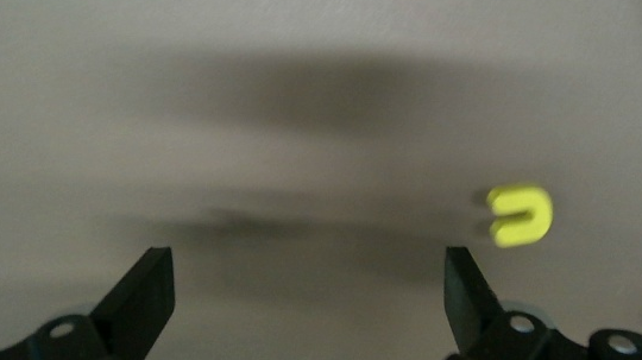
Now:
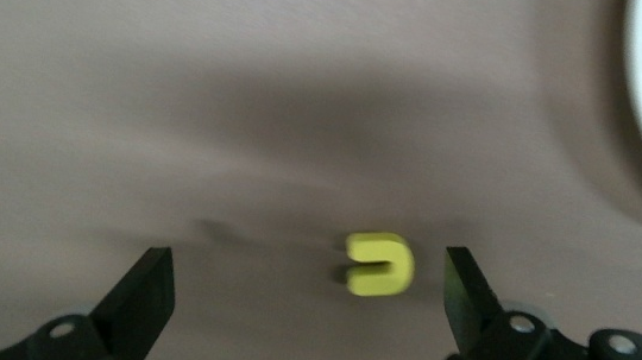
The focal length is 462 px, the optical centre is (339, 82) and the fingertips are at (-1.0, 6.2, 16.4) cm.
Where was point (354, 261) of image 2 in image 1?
[494, 215]
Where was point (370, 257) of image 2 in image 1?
[512, 207]
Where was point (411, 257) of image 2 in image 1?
[552, 201]
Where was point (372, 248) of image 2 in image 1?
[514, 199]
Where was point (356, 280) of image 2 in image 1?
[501, 231]
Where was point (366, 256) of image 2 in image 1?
[509, 206]
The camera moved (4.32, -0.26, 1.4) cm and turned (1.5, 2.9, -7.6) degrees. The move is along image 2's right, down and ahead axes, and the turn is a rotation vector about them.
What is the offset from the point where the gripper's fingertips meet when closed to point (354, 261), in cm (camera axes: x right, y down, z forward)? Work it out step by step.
In image 1: (494, 215)
Lens distortion: small
With the camera's turn undone = (494, 215) rotated by (-1.5, -2.9, 7.6) degrees = (450, 244)
Disparity in x = 450 - 354 = 96 px
Pixels from centre = 450 - 339 = 111 px
Depth = (focal length * move right - pixels from centre * move ahead) / disparity = (462 * 4.32 - 111 * 1.4) / 96 = (1995.84 - 155.4) / 96 = 1840.44 / 96 = 19.2 cm
Right of the camera = (x - centre x) * depth / focal length = (354 - 339) * 19.2 / 462 = 0.6 cm
Down from the camera = (y - centre y) * depth / focal length = (261 - 82) * 19.2 / 462 = 7.4 cm
Offset = (right, down, depth) - fingertips = (0.6, 7.4, 19.2) - (-1.0, 6.2, 16.4) = (1.6, 1.2, 2.8) cm
Would closing now pinch that exact spot? no
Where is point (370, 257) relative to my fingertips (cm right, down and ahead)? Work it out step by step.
In image 1: (512, 207)
Lens distortion: small
With the camera's turn undone = (512, 207) rotated by (-1.5, -2.9, 7.6) degrees = (469, 238)
Disparity in x = 469 - 370 = 99 px
Pixels from centre = 469 - 339 = 130 px
Depth = (focal length * move right - pixels from centre * move ahead) / disparity = (462 * 4.32 - 130 * 1.4) / 99 = (1995.84 - 182) / 99 = 1813.84 / 99 = 18.3 cm
Right of the camera = (x - centre x) * depth / focal length = (370 - 339) * 18.3 / 462 = 1.2 cm
Down from the camera = (y - centre y) * depth / focal length = (257 - 82) * 18.3 / 462 = 6.9 cm
Offset = (right, down, depth) - fingertips = (1.2, 6.9, 18.3) - (-1.0, 6.2, 16.4) = (2.2, 0.7, 1.9) cm
Would closing now pinch that exact spot? no
